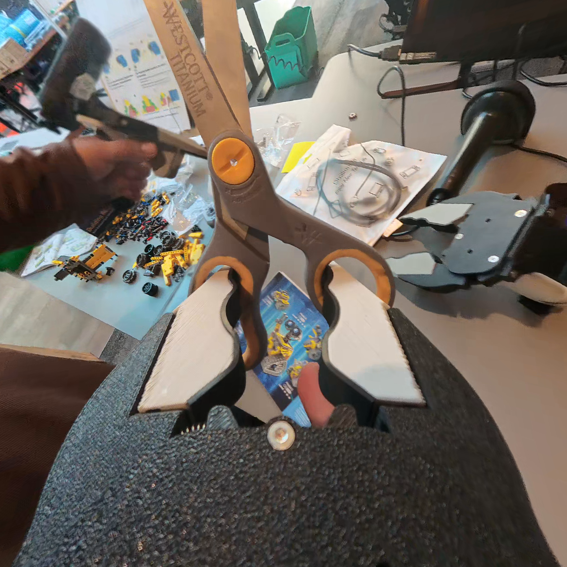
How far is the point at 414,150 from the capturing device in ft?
1.142

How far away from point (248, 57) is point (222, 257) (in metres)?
2.680

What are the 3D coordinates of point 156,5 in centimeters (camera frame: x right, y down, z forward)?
(-4.5, -10.0, 8.5)

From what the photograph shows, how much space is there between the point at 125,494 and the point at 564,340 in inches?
13.95

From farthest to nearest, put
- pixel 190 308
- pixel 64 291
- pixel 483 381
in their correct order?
pixel 64 291 > pixel 483 381 > pixel 190 308

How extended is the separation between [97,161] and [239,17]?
2705 mm

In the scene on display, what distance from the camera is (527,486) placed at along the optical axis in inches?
8.02

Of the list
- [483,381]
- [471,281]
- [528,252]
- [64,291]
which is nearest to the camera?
[528,252]

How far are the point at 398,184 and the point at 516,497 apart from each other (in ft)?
1.191

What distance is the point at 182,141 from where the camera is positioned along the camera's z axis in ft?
1.029

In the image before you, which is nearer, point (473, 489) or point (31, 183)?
point (473, 489)

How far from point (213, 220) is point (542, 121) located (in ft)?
1.878

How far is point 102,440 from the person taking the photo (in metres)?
0.054

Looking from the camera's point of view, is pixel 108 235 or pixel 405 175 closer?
pixel 405 175

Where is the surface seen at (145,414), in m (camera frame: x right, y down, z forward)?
(-0.034, 0.033, 0.059)

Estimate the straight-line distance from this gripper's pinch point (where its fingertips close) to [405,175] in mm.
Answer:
289

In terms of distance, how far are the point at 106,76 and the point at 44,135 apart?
91.2 centimetres

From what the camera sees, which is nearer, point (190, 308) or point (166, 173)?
point (190, 308)

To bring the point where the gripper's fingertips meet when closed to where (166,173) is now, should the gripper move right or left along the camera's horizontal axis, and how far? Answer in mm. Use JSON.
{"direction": "left", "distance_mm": 161}

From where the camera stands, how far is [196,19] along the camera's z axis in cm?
171.3

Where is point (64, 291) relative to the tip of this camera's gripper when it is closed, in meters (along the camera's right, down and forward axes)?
(-0.675, 0.037, 0.580)

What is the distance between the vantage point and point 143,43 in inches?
23.71

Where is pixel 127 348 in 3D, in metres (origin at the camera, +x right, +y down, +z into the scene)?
(-0.971, 0.403, 1.479)

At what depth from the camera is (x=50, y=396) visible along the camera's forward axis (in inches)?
9.51

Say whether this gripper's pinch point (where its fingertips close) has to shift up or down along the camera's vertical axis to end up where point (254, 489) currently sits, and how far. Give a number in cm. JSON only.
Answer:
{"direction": "down", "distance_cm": 5.2}

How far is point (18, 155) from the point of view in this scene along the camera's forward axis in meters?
0.278

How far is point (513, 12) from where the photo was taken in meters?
0.359
